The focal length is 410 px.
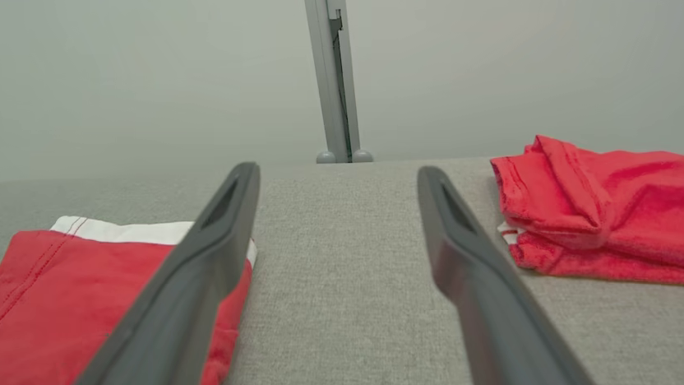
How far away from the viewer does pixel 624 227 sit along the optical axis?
10.69 inches

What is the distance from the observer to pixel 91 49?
2.457 ft

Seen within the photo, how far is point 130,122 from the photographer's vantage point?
82.3cm

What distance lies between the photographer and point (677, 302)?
24.6cm

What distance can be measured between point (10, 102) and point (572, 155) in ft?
3.48

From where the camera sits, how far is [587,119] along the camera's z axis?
67.3cm

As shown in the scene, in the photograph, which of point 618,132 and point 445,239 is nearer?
point 445,239

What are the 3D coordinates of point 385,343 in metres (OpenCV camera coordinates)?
(0.025, 0.088, 0.245)

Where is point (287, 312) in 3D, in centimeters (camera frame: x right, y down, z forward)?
(-3.6, 7.7, 27.2)

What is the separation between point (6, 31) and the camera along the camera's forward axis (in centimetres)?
75.7

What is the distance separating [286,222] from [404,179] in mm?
132

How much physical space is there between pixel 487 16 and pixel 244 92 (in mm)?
442

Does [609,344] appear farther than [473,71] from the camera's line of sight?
No

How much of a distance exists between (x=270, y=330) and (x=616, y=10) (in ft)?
2.18

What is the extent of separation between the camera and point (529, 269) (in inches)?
10.99

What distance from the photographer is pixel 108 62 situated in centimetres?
75.7

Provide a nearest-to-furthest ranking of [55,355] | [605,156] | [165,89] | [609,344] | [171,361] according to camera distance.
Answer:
[171,361]
[55,355]
[609,344]
[605,156]
[165,89]

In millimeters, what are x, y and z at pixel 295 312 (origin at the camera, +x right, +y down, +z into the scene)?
(-30, 77, 272)

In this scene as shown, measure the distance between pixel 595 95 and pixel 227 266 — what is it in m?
0.74

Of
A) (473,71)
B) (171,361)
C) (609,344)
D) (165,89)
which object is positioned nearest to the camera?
(171,361)

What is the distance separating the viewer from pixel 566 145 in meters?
0.37

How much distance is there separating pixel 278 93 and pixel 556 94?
48.3cm

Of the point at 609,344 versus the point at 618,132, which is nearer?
the point at 609,344
